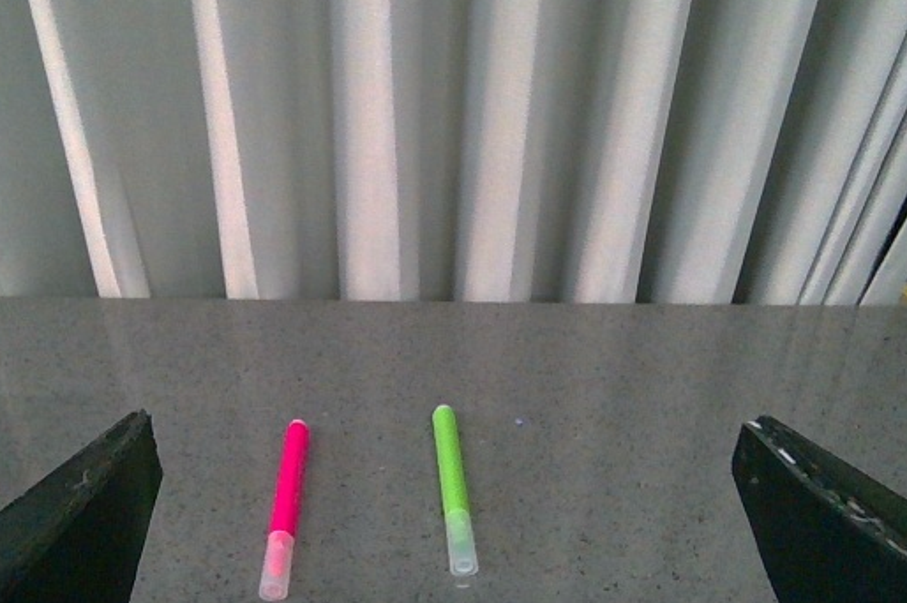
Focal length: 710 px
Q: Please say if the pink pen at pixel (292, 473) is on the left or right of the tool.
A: left
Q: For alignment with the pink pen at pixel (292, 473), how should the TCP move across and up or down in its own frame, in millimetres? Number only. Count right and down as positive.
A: (-63, 265)
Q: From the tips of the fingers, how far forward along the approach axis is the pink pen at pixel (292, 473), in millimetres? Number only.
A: 252
